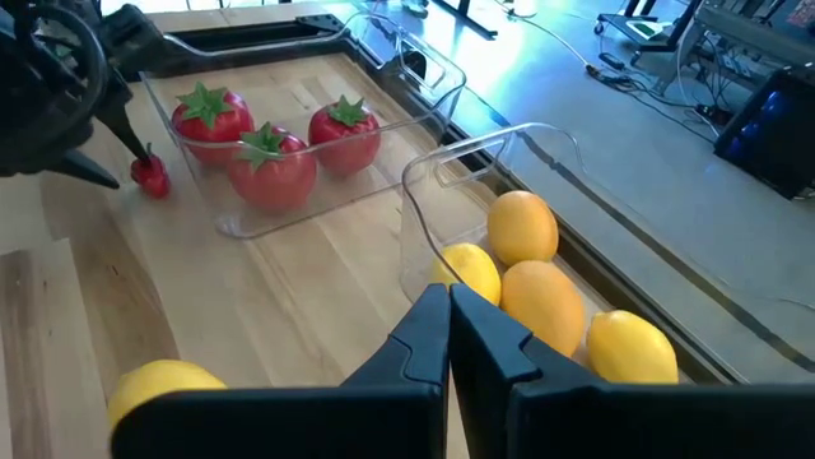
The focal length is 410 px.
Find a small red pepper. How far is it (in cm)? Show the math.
Location: (148, 176)
Opposite edges: (140, 160), (164, 196)
Span in pixels = sqrt((164 - 140)**2 + (196 - 160)**2) = 43 px
Physical span ~ 3.6 cm
Depth = focal length * physical span / span in pixels = 410 * 3.6 / 43 = 34.3 cm
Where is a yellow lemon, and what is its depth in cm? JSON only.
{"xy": [632, 357], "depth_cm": 28.2}
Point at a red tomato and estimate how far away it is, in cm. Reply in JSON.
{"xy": [210, 115], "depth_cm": 35.4}
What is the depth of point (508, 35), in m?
3.154
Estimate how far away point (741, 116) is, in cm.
228.1
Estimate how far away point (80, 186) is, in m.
0.360
